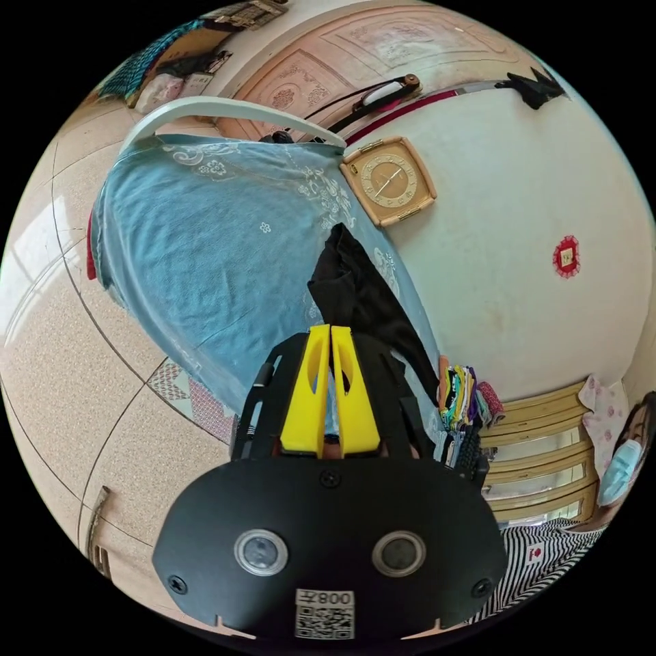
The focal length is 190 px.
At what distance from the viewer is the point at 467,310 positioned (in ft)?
3.63

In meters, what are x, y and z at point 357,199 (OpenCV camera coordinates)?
(0.119, -0.618, 0.759)

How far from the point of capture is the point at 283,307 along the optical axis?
1.040 feet

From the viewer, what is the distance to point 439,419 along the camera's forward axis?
3.572 ft

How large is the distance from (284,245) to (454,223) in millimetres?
960

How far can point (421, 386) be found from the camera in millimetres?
869

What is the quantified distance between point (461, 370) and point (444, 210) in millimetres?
1039

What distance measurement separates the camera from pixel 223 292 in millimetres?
246

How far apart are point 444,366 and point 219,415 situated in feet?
4.70

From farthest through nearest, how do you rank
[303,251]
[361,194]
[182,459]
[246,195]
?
[361,194]
[182,459]
[303,251]
[246,195]

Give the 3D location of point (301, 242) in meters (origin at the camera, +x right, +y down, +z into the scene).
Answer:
(-0.069, -0.204, 0.402)

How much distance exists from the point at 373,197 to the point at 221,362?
0.94 metres

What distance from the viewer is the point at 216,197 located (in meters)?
0.25

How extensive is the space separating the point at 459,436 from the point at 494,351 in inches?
30.28

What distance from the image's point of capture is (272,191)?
1.178 feet

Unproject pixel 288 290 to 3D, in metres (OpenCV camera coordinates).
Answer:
(-0.078, -0.076, 0.336)

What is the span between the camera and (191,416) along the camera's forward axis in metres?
0.62

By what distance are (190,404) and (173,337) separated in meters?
0.61

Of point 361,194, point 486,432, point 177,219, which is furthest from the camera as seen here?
point 486,432

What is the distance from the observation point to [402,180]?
2.342 feet

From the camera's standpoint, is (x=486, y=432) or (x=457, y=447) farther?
(x=486, y=432)

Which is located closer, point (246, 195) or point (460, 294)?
point (246, 195)

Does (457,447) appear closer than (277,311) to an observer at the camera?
No
